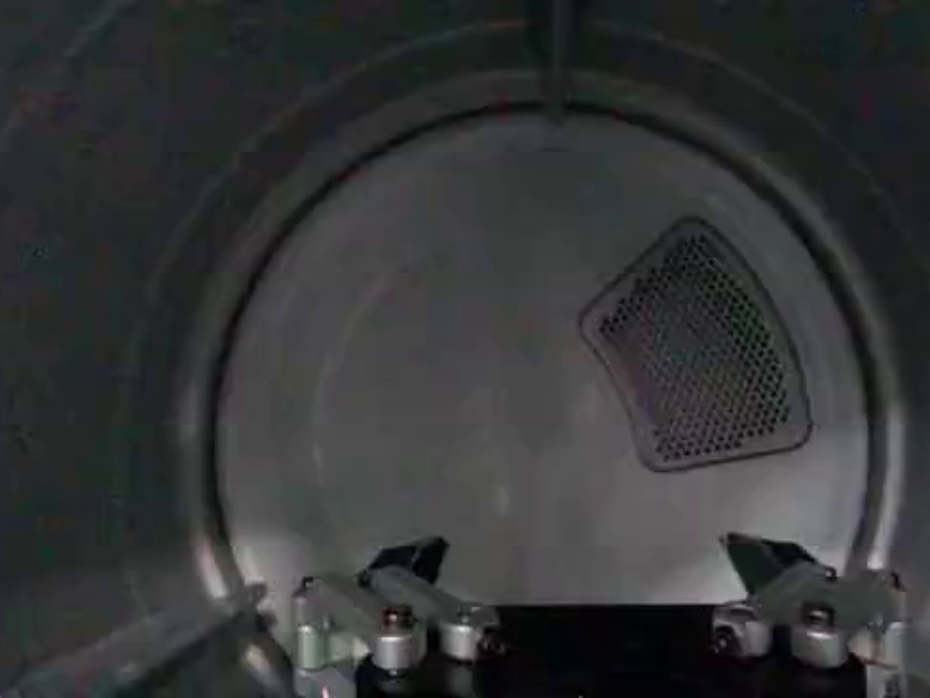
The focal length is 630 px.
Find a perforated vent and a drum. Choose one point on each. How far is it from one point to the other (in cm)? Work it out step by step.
Perforated vent: at (701, 346), depth ≈ 53.3 cm
Drum: at (435, 399), depth ≈ 54.5 cm
Gap in the image plane ≈ 23.2 cm
Depth gap = 54.5 - 53.3 = 1.2 cm
Distance = √(gap in the image plane² + depth gap²) = √(23.2² + 1.2²) = 23.2 cm
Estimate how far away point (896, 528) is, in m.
0.497
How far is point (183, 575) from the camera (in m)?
0.479
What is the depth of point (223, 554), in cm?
50.3
